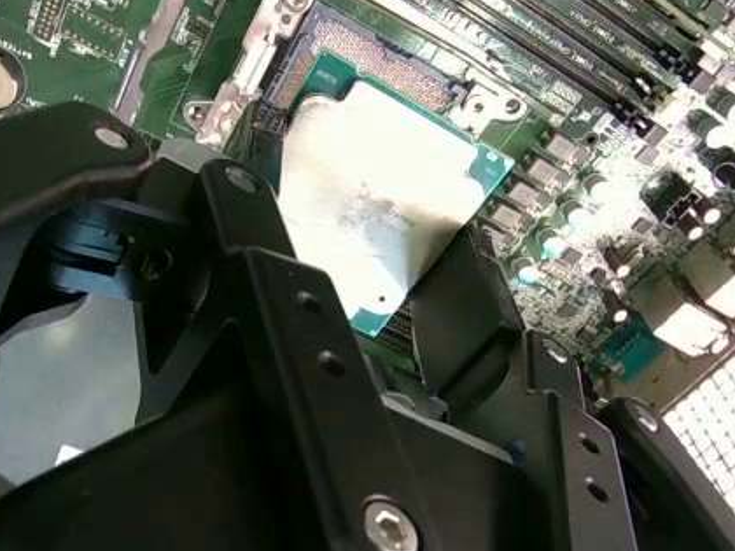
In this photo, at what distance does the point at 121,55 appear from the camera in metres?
0.230

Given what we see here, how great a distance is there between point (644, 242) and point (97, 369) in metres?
0.236

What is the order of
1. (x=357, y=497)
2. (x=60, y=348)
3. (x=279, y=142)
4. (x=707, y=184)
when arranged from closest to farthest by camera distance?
(x=357, y=497) < (x=279, y=142) < (x=707, y=184) < (x=60, y=348)

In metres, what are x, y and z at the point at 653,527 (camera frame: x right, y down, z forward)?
(0.047, 0.041, 0.115)

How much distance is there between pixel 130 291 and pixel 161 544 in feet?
0.193

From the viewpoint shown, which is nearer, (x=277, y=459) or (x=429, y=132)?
(x=277, y=459)

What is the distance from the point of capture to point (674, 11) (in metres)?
0.232

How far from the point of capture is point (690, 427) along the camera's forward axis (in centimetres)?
27.0

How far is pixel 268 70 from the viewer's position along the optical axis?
9.18 inches

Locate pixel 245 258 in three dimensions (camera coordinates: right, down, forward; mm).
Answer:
(-17, -2, 94)

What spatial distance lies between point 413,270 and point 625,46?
0.415ft

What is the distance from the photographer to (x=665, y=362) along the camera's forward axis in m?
0.293

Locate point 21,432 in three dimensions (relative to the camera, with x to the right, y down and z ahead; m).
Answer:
(-0.165, 0.075, 0.315)

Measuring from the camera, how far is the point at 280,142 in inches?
5.62

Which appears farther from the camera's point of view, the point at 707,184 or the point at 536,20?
the point at 707,184

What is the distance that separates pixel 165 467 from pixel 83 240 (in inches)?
1.95

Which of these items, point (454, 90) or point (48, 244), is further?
point (454, 90)

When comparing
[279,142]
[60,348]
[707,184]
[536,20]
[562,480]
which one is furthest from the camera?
[60,348]

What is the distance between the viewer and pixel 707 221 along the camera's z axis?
10.39 inches

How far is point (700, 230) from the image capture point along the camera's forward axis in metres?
0.267

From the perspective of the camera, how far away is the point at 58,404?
309mm

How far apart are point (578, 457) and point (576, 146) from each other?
6.87 inches

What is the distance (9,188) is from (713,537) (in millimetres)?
112
